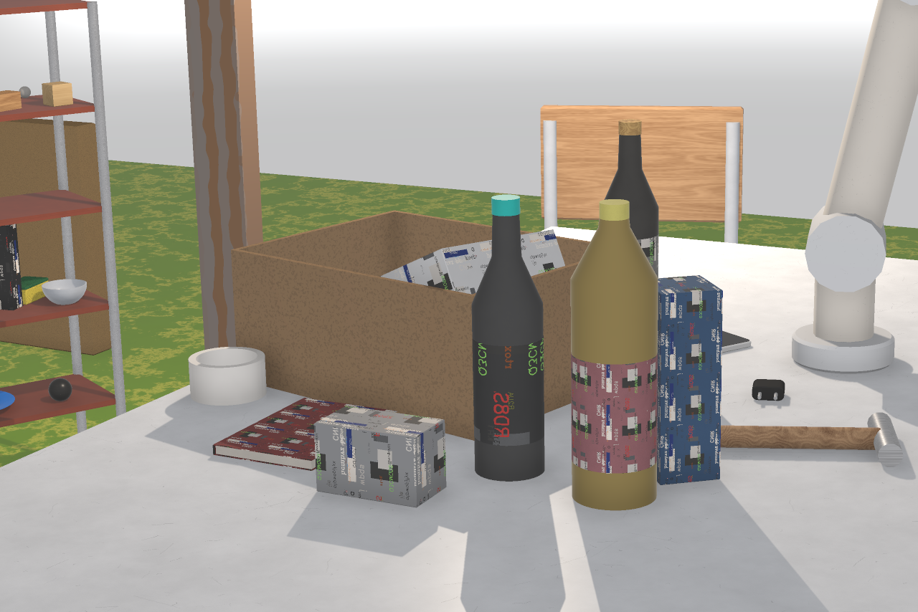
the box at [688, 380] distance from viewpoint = 191cm.
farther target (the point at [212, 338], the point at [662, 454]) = The point at [212, 338].
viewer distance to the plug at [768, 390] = 220cm.
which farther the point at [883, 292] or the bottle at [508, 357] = The point at [883, 292].
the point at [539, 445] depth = 196cm.
